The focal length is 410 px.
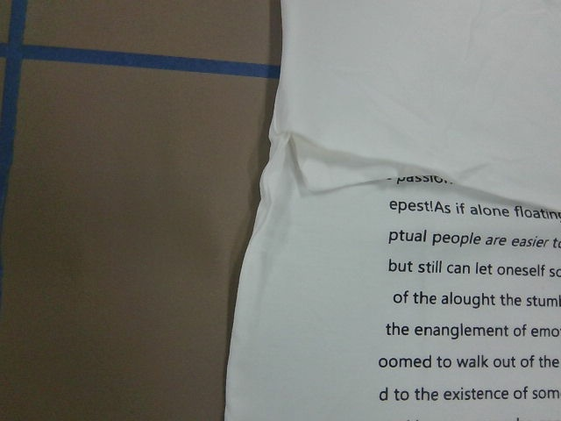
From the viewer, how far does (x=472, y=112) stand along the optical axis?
1.009 feet

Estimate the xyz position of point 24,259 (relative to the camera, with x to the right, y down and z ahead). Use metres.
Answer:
(-0.164, 0.030, 0.260)

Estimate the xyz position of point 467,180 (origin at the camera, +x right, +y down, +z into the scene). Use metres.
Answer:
(0.138, -0.024, 0.302)

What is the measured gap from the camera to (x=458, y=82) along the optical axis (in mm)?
309

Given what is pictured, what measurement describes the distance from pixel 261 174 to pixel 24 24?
18.8cm

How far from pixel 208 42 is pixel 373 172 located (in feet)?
0.49

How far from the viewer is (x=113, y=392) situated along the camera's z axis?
0.26m

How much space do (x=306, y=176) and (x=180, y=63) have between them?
0.12 metres

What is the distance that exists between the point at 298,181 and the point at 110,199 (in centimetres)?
12.7

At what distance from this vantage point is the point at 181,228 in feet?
0.91

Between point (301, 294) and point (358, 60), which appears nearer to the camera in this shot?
point (301, 294)

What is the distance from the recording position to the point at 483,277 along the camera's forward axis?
0.996 ft

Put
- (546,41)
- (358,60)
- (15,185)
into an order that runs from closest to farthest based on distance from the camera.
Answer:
1. (15,185)
2. (358,60)
3. (546,41)

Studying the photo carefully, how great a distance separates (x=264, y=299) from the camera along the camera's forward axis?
0.907ft

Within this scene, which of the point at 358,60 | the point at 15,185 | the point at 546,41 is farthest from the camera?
the point at 546,41

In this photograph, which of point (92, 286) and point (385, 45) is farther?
point (385, 45)

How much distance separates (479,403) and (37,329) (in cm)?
30.6

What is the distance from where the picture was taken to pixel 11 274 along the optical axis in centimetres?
25.8

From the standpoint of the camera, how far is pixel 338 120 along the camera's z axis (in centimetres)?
29.5

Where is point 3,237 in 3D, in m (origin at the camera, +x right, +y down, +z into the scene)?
(-0.177, 0.016, 0.259)

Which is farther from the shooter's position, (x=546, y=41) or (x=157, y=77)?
(x=546, y=41)

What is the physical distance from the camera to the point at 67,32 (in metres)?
0.28

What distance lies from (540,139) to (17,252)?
1.253ft
